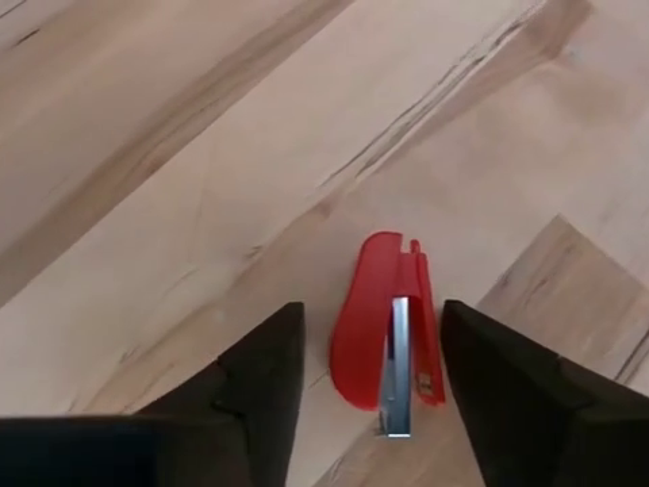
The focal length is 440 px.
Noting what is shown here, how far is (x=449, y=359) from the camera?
0.325ft

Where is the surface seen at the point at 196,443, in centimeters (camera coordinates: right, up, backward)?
(-1.3, -2.0, -4.4)

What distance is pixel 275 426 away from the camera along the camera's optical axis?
0.075 meters

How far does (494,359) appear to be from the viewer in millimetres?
78

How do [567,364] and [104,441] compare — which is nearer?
[104,441]

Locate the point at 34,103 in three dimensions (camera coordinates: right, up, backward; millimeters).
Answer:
(-81, 39, -125)

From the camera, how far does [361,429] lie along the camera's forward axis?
9.7 cm

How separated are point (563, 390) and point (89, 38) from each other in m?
0.147

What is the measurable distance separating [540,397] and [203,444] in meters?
0.048

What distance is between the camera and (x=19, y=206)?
0.119 m

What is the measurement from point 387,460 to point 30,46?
0.484ft

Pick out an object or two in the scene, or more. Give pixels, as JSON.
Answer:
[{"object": "red stapler", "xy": [387, 338]}]

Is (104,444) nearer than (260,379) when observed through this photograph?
Yes

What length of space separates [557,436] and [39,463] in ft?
0.202

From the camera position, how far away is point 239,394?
0.065m

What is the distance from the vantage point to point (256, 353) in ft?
0.256

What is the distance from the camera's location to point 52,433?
3.7 centimetres

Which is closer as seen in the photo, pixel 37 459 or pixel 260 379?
pixel 37 459
